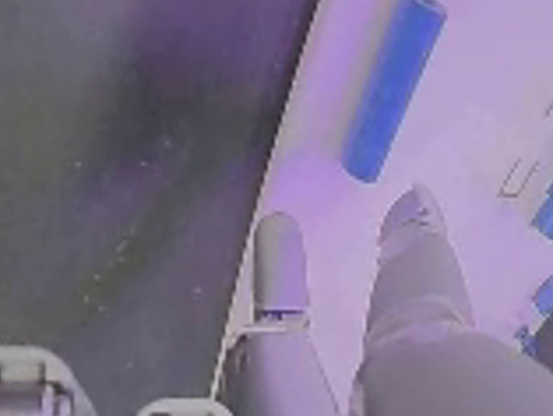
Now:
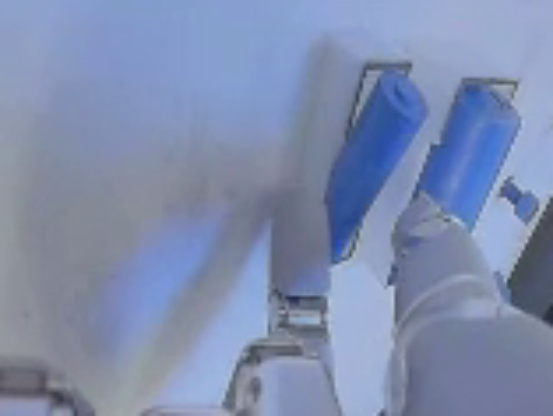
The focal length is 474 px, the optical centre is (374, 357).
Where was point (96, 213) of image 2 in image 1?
[435, 98]
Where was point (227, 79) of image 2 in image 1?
[509, 58]
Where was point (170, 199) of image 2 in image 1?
[462, 110]
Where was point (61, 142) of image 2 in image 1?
[444, 51]
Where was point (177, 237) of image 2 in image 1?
[454, 135]
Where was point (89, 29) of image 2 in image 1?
[478, 3]
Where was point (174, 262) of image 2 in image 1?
[445, 150]
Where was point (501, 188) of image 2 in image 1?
out of view
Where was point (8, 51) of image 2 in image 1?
out of view
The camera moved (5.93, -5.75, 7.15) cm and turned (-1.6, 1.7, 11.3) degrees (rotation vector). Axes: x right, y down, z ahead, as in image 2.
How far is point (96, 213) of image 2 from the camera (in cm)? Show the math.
Match in image 1: (435, 98)
Lens distortion: too large to triangulate
Depth by eye ≈ 8.7 cm
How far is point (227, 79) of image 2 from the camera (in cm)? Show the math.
Match in image 1: (509, 58)
Lens distortion: too large to triangulate
Depth by eye ≈ 9.2 cm
